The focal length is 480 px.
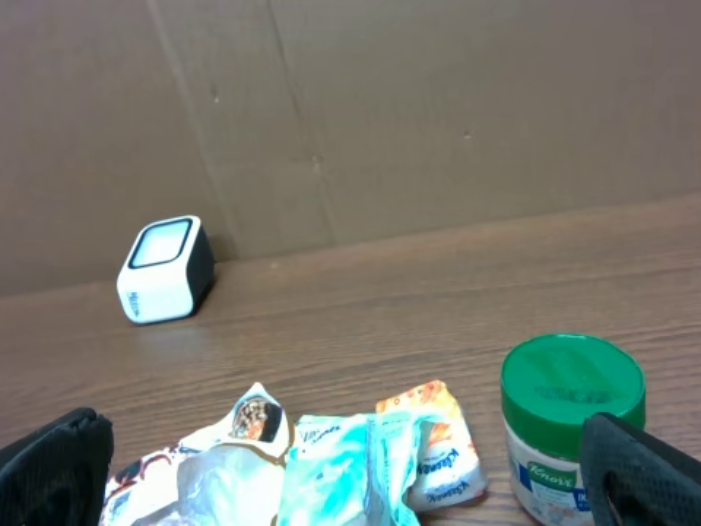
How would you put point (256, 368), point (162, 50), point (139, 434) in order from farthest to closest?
point (162, 50)
point (256, 368)
point (139, 434)

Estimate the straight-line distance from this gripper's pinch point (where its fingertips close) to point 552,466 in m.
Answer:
0.168

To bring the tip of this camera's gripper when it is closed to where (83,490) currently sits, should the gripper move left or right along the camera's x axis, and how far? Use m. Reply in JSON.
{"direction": "left", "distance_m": 0.050}

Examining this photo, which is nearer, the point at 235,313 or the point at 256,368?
the point at 256,368

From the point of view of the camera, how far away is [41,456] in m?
0.076

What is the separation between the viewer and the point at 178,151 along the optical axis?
2.110 ft

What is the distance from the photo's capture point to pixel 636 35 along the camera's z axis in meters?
0.492

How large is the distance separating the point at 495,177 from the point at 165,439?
461 mm

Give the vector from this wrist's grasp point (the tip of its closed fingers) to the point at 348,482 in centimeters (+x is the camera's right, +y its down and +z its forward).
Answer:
(-0.2, 6.8, 12.5)

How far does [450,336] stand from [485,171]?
25.9 centimetres

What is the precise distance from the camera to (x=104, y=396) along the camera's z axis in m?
0.459

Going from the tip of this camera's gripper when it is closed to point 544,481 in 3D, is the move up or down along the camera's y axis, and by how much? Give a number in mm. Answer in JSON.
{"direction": "down", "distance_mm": 72}

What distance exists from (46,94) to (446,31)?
1.742 feet

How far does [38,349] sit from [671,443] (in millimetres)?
650

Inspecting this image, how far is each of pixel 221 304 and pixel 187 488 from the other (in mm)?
316

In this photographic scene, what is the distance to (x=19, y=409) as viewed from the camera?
0.474 m

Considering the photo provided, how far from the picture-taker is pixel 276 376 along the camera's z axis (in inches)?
16.66

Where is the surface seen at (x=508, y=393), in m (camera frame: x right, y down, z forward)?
(0.077, 0.064, 0.230)

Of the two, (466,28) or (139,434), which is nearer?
(139,434)

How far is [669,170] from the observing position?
0.549 m

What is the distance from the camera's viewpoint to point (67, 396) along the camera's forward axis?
47.5cm

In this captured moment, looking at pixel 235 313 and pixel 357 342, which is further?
pixel 235 313

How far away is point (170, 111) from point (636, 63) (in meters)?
0.557

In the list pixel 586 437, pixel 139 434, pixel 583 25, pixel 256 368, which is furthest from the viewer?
pixel 583 25

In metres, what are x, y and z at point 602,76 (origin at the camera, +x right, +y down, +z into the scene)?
(0.278, -0.206, 0.516)

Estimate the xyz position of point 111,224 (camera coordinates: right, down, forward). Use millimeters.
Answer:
(-362, -59, 720)

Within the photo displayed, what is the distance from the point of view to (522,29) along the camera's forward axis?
0.507 metres
